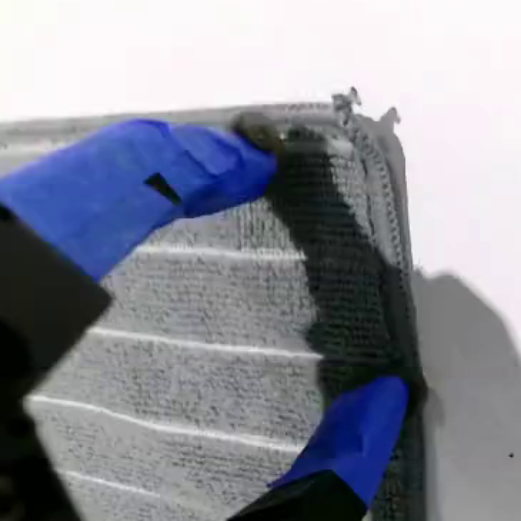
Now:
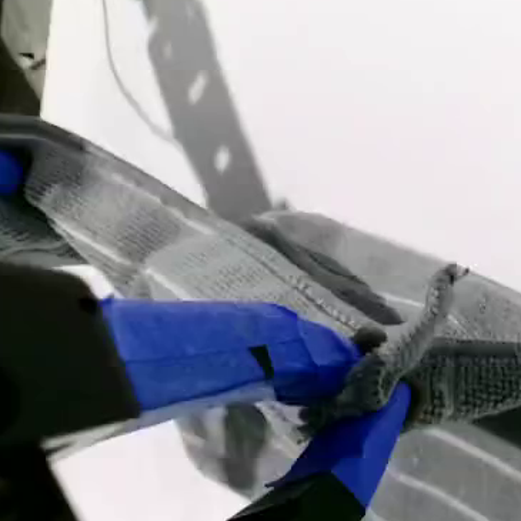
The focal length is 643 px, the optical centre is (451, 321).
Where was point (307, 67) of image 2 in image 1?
out of view
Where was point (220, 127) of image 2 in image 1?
out of view
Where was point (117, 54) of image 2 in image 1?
out of view
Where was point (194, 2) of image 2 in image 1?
out of view
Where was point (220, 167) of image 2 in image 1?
out of view
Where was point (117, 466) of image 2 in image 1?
out of view
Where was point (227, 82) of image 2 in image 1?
out of view
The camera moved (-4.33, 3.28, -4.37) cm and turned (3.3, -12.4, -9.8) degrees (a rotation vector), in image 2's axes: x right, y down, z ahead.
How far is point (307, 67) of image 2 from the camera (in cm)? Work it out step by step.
Match in image 1: out of view, so can't triangulate
Depth: about 29.6 cm
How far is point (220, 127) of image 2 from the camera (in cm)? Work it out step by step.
Match in image 1: out of view, so can't triangulate
Depth: about 35.0 cm
